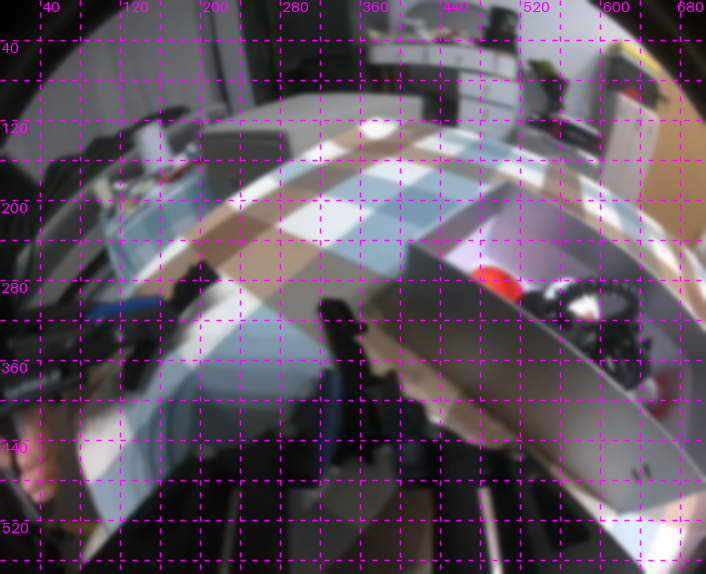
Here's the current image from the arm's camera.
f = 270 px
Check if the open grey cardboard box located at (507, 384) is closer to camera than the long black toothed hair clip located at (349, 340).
yep
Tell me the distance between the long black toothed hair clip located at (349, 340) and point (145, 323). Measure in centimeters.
Straight line: 11 centimetres.
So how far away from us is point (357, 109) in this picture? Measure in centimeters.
I'd estimate 36 centimetres.
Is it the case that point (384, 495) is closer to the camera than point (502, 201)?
yep
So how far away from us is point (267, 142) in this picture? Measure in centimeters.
The depth is 33 centimetres.
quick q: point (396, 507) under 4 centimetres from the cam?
nope
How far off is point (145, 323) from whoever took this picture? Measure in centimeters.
11 centimetres or so.
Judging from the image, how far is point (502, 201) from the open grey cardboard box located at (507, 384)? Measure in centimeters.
Close to 11 centimetres.
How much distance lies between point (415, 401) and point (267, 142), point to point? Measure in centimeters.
40 centimetres or so.
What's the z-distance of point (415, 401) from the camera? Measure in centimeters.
I'd estimate 10 centimetres.
